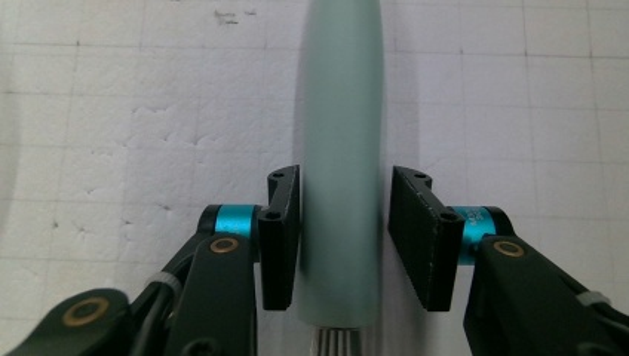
> depth of the spot at pixel x=244, y=315
Answer in inches. Just the number.
2
> The handle at pixel x=340, y=162 — depth (inches)? Just the number.
3
> Is the spot at pixel x=70, y=104 in front of the spot at pixel x=435, y=287, as seen from the camera?
no
> If you stretched a string from the handle at pixel x=340, y=162 straight to the spot at pixel x=70, y=104, how long would it be (inches)? Just the number.
4
> In this picture, how far from the camera is the spot at pixel x=531, y=144 (inches)? Just the number.
4
